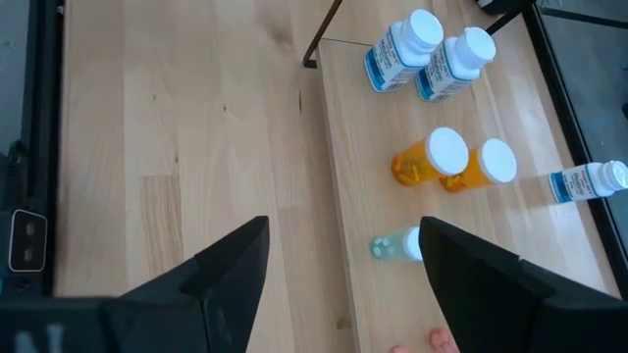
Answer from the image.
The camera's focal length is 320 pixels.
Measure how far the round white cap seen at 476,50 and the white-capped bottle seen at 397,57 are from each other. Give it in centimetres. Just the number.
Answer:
8
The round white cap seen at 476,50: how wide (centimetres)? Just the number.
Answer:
4
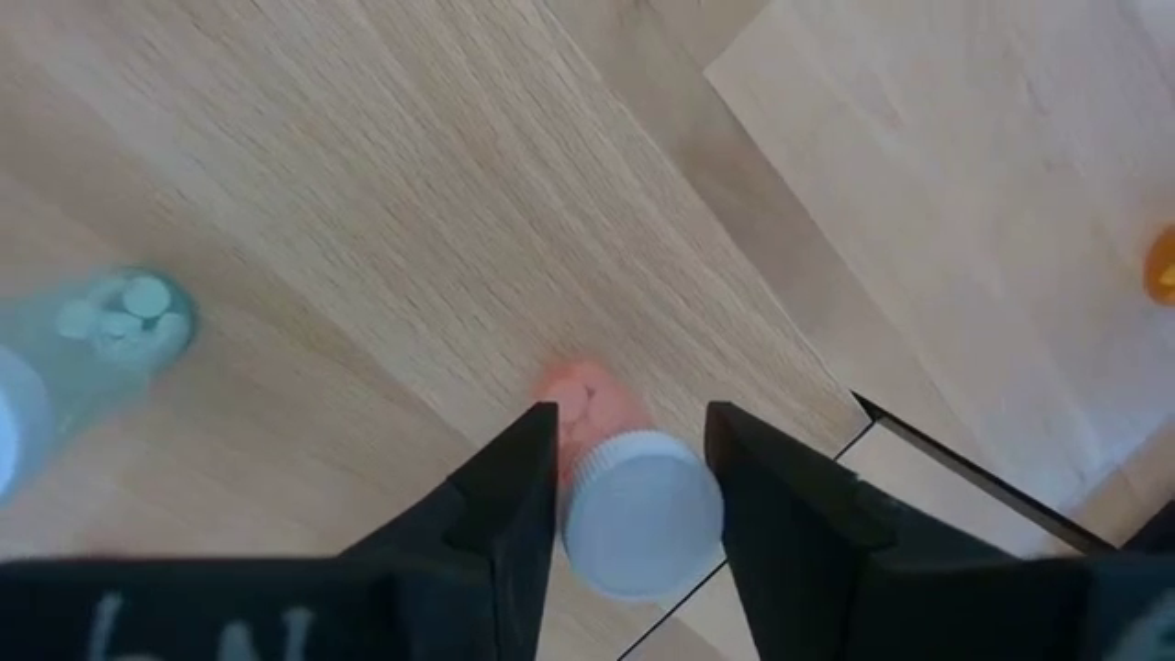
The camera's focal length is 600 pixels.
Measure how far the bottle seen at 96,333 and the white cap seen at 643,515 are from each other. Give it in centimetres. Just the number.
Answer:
11
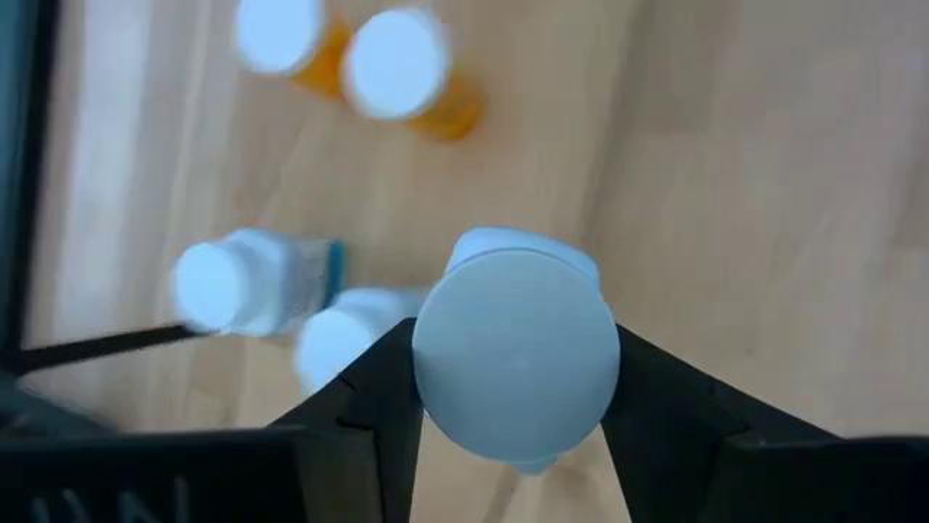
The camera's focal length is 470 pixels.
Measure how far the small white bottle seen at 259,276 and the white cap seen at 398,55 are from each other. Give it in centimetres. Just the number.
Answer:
11
